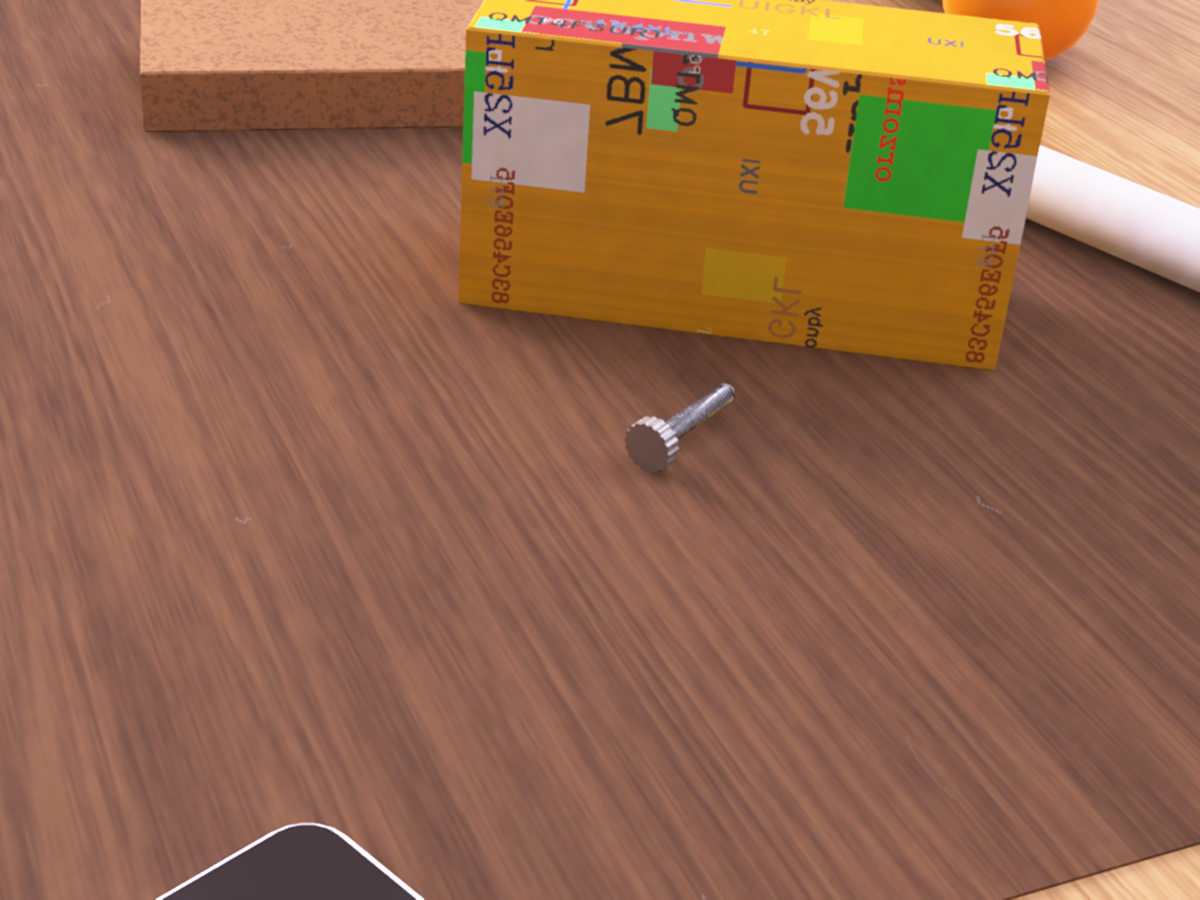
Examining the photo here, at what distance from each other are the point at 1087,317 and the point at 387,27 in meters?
0.290

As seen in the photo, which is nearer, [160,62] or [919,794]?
[919,794]

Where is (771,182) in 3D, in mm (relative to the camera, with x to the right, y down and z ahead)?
(49, -77, 545)

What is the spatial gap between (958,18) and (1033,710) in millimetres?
234

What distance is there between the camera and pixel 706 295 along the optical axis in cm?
56.7

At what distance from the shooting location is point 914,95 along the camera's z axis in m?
0.525

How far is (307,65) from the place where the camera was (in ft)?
2.235

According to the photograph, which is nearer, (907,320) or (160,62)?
(907,320)

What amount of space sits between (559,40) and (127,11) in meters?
0.319

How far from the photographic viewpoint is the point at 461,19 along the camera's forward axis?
733mm

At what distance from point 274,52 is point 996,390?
29.9 centimetres

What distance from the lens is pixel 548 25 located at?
1.771ft

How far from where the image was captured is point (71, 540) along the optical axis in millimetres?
463

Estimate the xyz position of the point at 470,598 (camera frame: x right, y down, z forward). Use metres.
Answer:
(-0.031, 0.036, 0.453)

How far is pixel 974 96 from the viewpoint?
20.60 inches

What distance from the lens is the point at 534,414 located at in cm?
52.8

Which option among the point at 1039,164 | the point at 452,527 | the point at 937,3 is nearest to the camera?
the point at 452,527
